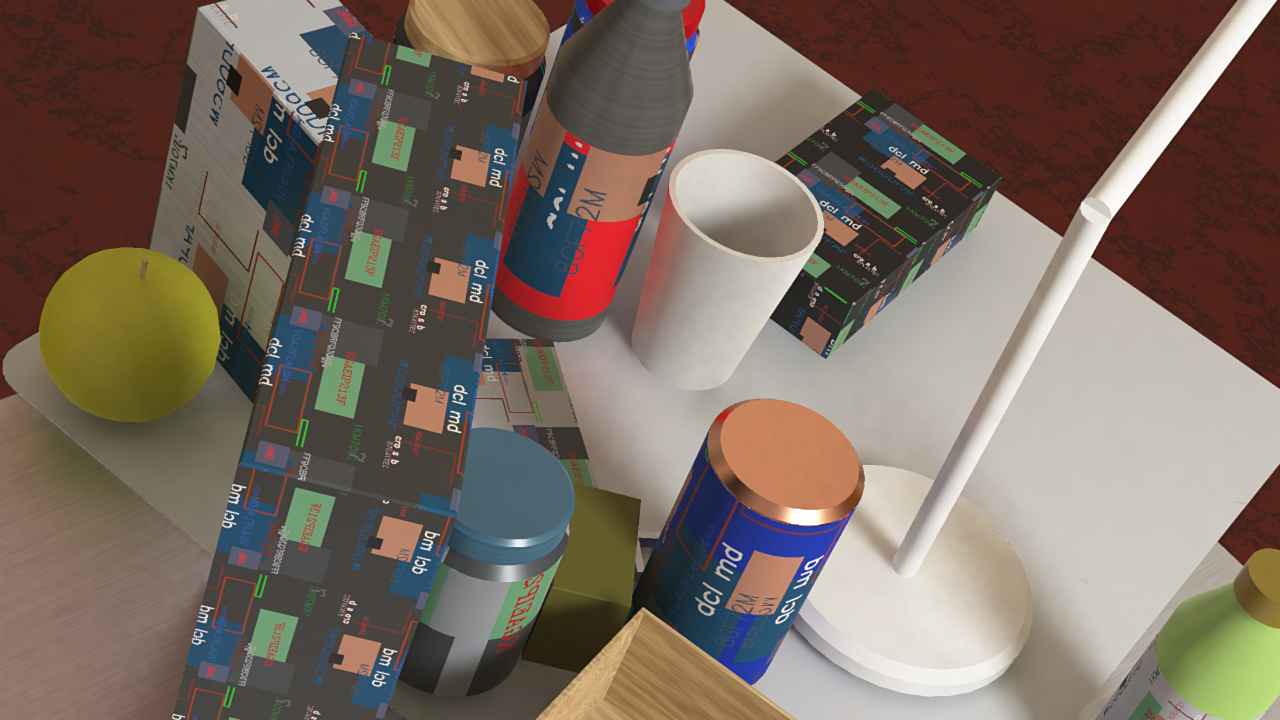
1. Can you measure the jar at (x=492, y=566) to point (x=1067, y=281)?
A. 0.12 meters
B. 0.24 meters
B
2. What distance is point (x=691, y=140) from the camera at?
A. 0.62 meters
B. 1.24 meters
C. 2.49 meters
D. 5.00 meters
B
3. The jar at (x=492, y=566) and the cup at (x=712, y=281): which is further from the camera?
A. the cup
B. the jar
A
